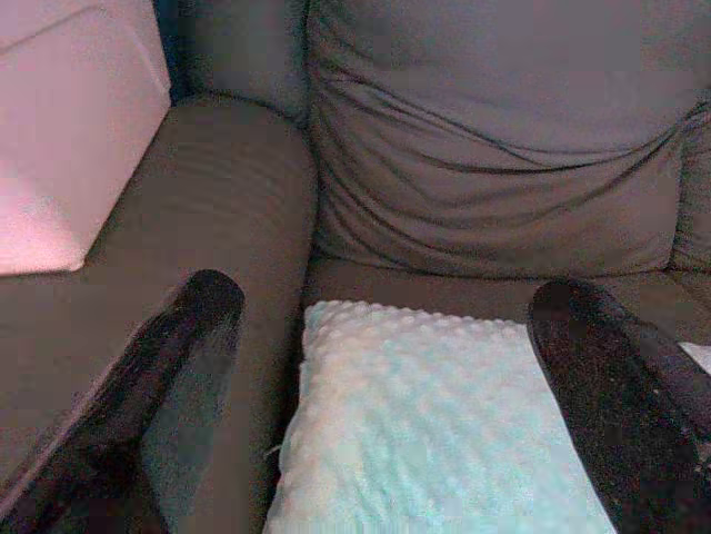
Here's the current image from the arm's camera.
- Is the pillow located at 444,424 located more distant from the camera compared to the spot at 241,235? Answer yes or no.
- No.
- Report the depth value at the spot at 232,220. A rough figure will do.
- About 38 centimetres.
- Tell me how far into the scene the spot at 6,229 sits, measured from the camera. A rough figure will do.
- About 25 centimetres.
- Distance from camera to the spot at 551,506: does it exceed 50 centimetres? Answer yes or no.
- No.
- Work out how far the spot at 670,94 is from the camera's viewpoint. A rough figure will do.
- About 50 centimetres.
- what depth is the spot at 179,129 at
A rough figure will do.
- About 45 centimetres.
